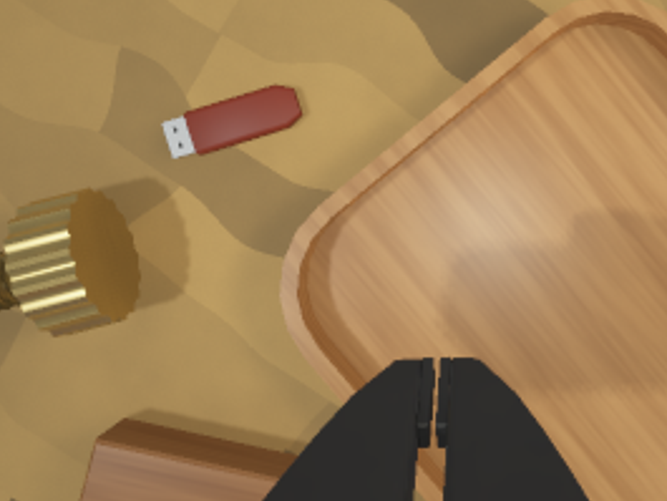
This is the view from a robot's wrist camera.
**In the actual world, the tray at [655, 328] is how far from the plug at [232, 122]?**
about 182 mm

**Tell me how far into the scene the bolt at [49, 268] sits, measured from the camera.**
about 249 mm

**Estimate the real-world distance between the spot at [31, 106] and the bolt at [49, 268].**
about 80 mm

